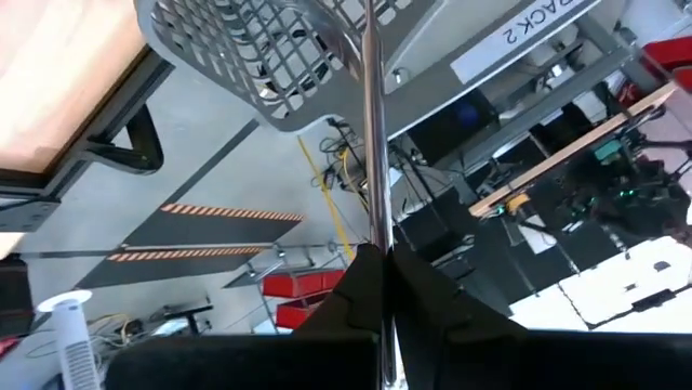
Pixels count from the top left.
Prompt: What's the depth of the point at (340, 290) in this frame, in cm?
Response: 7.3

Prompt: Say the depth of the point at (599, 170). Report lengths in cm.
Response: 253.7

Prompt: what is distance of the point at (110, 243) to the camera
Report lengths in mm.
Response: 2027

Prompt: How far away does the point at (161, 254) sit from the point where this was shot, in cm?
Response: 241.8

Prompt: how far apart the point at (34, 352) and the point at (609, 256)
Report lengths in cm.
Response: 444.7

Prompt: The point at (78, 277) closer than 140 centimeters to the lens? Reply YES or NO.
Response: NO

